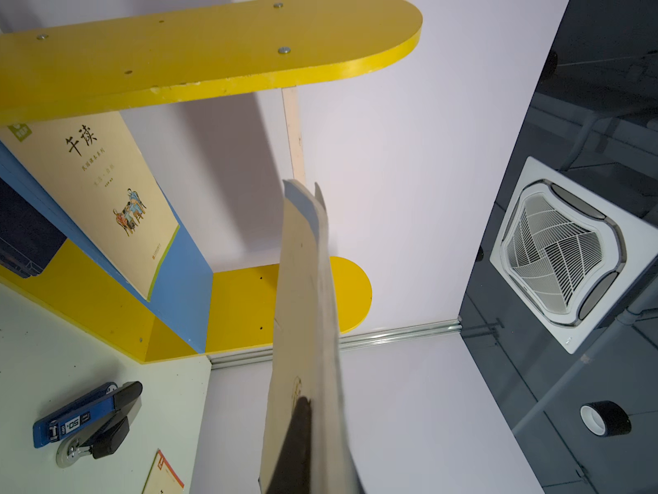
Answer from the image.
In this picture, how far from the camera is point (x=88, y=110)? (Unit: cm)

roughly 21.0 centimetres

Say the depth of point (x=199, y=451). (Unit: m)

roughly 0.810 metres

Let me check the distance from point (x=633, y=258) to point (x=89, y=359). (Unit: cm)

roughly 209.3 centimetres

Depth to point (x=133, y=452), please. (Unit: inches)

roughly 21.3 inches

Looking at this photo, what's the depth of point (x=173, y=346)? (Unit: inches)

roughly 23.9 inches

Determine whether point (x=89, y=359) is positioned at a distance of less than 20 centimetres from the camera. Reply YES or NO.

NO

